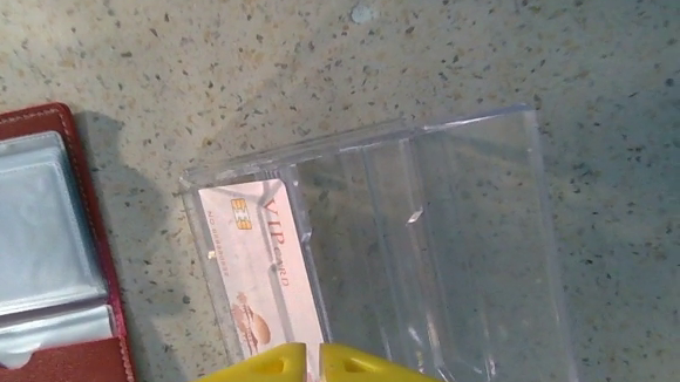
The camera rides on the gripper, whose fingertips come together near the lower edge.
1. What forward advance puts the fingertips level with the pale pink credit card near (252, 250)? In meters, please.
~0.072 m
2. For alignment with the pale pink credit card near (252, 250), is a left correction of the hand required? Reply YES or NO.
YES
